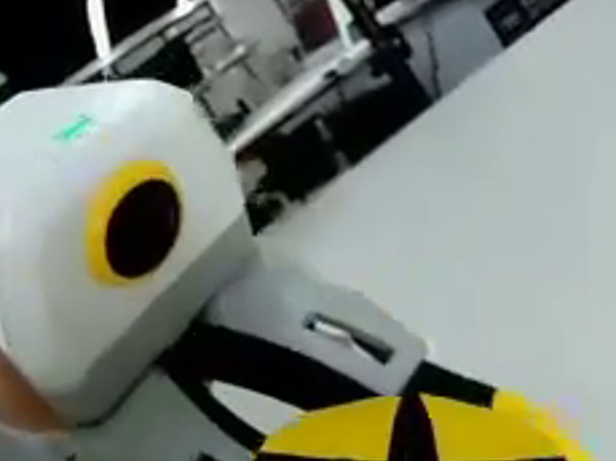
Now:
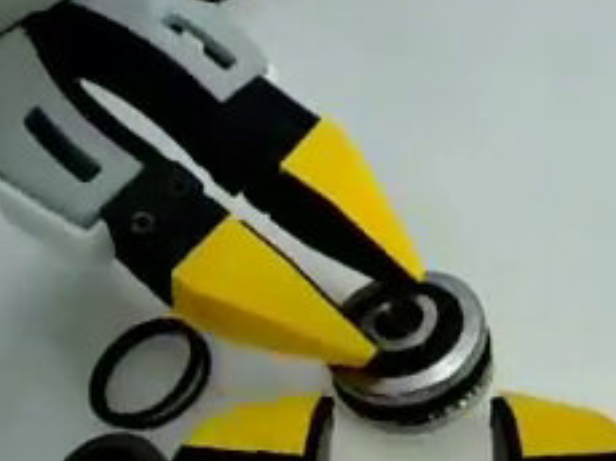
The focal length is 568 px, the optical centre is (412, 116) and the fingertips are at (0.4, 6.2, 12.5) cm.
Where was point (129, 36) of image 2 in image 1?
[272, 347]
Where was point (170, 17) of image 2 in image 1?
[308, 317]
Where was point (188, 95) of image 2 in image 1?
[346, 390]
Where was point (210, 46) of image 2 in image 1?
[359, 337]
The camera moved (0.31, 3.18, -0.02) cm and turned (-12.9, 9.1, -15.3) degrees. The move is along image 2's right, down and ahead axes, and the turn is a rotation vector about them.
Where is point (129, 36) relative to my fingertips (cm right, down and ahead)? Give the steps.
In image 1: (272, 347)
Lens distortion: too large to triangulate
Estimated depth ~ 14.2 cm
Right of the camera ~ -7.8 cm
Down from the camera ~ -2.2 cm
From the fingertips = (right, down, depth) - fingertips = (-7.8, -2.2, 14.2) - (0.4, 6.2, 12.5) = (-8.2, -8.4, 1.7) cm
Between the fingers? no
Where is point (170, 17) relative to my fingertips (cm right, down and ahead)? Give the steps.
In image 1: (308, 317)
Lens distortion: too large to triangulate
Estimated depth ~ 15.0 cm
Right of the camera ~ -6.9 cm
Down from the camera ~ -2.8 cm
From the fingertips = (right, down, depth) - fingertips = (-6.9, -2.8, 15.0) - (0.4, 6.2, 12.5) = (-7.3, -9.0, 2.5) cm
Between the fingers? no
